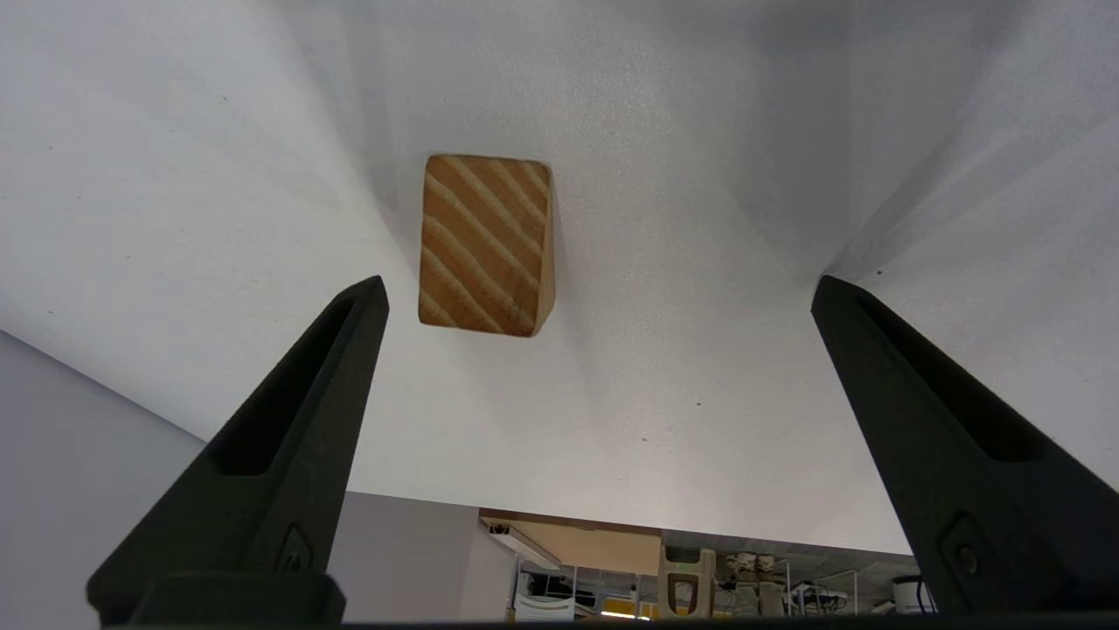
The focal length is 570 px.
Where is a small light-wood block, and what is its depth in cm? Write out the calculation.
Pixel: (487, 276)
Edges: (485, 331), (493, 158)
Size in pixels = sqrt((493 - 485)**2 + (331 - 158)**2) = 173 px
Physical size ~ 3.5 cm
Distance from the camera = focal length * physical size / size in pixels = 570 * 3.5 / 173 = 11.5 cm
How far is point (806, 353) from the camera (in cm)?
15.5
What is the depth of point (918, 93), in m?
0.088
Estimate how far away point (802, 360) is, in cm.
15.8
